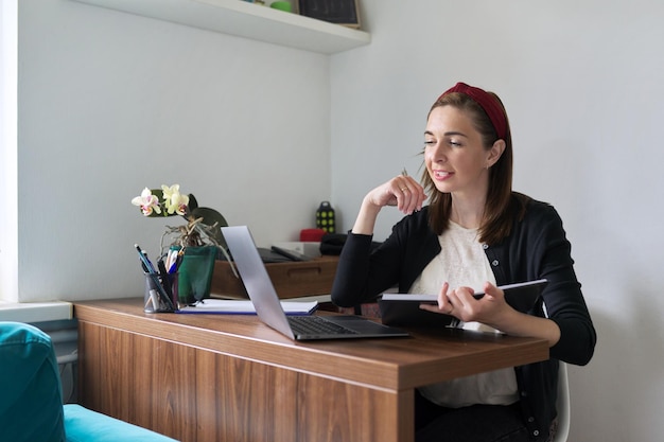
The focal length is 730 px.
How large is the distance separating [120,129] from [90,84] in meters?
0.17

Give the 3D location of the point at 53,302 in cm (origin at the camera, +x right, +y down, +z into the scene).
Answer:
(-85, 25, 224)

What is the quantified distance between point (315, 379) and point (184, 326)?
469 mm

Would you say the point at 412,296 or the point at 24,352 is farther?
the point at 412,296

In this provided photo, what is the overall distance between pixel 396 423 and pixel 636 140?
57.0 inches

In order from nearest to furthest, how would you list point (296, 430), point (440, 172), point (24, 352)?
1. point (24, 352)
2. point (296, 430)
3. point (440, 172)

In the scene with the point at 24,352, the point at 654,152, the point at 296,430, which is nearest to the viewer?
the point at 24,352

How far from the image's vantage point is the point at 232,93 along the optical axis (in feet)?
9.12

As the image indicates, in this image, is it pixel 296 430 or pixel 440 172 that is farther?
pixel 440 172

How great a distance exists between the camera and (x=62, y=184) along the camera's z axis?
7.57ft

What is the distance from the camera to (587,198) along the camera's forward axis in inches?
90.7

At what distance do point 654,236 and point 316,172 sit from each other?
1412 millimetres

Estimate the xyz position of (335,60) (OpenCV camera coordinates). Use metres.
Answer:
(0.02, -0.68, 3.12)

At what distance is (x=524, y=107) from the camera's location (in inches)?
97.4

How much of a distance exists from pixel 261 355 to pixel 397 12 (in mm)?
1885

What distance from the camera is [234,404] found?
4.75 feet

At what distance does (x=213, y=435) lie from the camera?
4.98ft

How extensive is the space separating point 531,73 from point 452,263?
0.96 meters

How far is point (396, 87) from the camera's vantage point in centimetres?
288

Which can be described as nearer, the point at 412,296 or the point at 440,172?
the point at 412,296

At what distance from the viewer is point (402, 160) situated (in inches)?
113

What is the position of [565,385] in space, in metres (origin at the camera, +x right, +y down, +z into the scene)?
(0.52, 0.37, 1.64)

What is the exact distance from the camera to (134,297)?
96.6 inches
